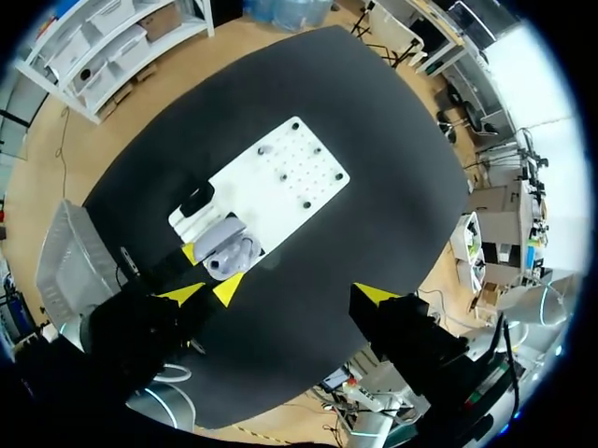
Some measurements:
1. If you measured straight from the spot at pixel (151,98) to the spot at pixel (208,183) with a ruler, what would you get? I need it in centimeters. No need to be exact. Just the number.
133
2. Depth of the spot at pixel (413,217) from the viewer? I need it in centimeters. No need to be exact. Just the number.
38
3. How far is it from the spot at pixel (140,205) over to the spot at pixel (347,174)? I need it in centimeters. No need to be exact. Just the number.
39
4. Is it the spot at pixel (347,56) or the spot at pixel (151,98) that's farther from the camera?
spot at pixel (151,98)
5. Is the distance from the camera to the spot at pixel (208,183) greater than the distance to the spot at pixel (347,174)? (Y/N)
N
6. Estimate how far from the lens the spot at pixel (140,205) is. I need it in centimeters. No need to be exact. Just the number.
29
